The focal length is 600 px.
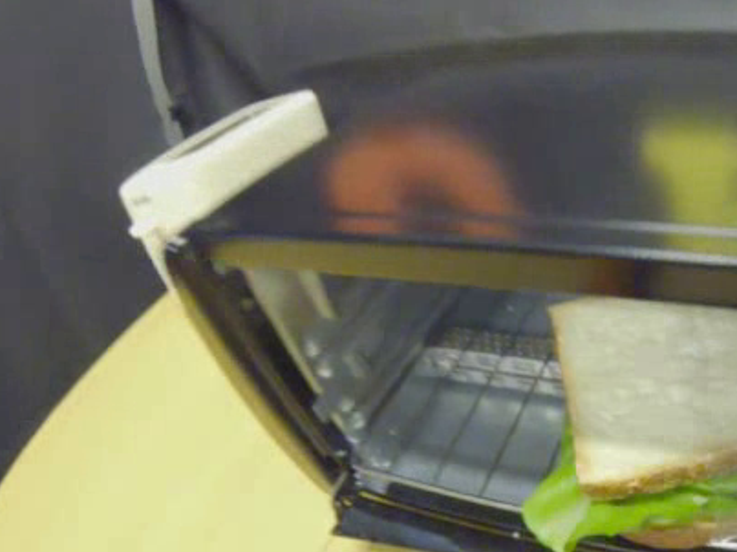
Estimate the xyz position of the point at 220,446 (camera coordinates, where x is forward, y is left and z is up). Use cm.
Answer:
(41.9, 12.1, -13.1)

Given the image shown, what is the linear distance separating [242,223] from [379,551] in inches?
7.92

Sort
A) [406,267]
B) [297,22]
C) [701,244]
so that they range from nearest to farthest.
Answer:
1. [701,244]
2. [406,267]
3. [297,22]

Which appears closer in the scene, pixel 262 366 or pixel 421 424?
pixel 262 366

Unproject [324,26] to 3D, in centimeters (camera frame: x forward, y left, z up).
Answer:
(65.4, 8.7, 32.5)

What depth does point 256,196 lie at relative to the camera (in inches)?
9.37

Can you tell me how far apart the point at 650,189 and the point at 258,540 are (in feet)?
1.033

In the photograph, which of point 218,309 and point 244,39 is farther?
point 244,39

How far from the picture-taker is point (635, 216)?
0.435 ft

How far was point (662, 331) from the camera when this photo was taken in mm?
238

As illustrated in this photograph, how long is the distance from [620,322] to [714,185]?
13.3 cm

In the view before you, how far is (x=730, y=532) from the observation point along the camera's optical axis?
173 millimetres

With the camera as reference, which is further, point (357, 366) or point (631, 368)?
point (357, 366)

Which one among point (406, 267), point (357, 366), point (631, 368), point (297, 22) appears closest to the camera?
point (406, 267)

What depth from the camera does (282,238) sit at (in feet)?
0.630

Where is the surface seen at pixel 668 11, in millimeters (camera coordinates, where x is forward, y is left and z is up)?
(445, -237, 286)

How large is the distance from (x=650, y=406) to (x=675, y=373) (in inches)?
0.91

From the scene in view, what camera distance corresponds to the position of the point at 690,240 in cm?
11.5

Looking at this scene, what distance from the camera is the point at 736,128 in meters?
0.168

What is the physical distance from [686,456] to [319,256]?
0.486 feet

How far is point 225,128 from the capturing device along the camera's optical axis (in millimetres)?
617

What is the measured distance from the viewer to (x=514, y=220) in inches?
5.89

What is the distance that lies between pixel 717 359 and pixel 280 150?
48.1 centimetres
